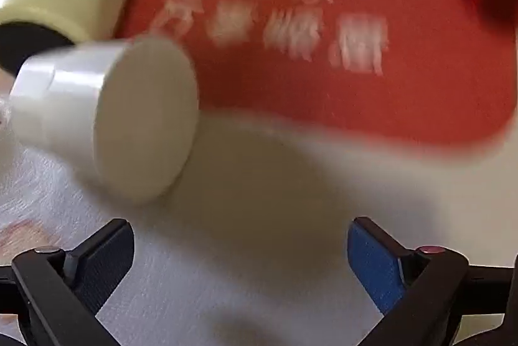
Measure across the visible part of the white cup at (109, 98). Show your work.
Actual span ≈ 7.9 cm
Endpoints: (37, 55), (191, 148)
Span in pixels = √((191 - 37)² + (148 - 55)²) = 180 px
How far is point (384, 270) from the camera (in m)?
0.102
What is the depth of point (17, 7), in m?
0.194
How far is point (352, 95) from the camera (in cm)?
21.3
